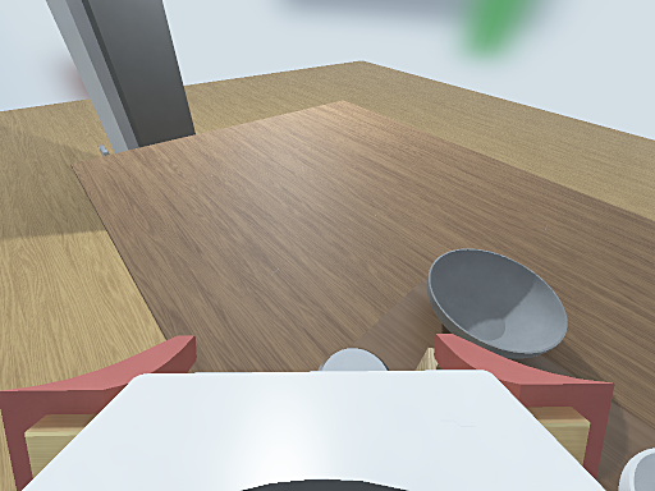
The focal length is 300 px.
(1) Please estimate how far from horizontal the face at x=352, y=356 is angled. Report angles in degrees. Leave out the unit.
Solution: 1
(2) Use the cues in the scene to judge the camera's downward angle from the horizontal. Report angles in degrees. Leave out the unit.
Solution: 42
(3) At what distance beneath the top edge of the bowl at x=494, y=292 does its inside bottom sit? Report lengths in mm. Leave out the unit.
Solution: 61
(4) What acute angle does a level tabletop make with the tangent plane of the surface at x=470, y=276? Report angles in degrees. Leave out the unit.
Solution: 40
